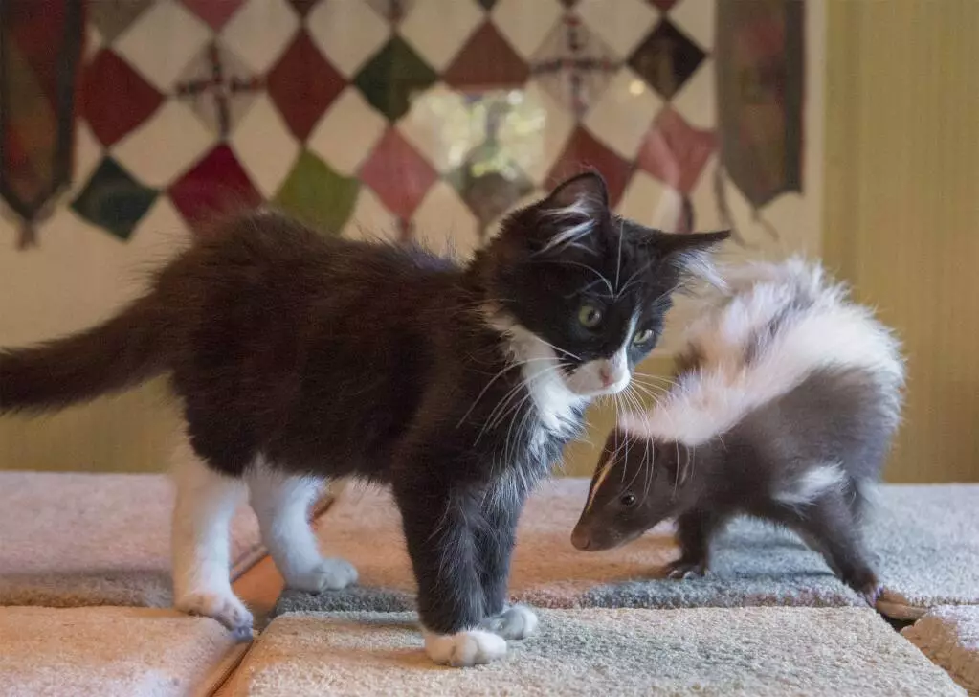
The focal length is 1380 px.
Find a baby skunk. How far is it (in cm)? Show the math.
Position in the image: (760, 426)
Edge pixels: (587, 550), (871, 317)
Apparent size = √((871 - 587)² + (550 - 317)²) = 367 px
Actual size ≈ 18.0 cm
Distance = focal length · actual size / apparent size = 1380 · 18.0 / 367 = 67.7 cm
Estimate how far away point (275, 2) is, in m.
0.909
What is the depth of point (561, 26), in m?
0.908
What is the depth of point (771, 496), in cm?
66.3
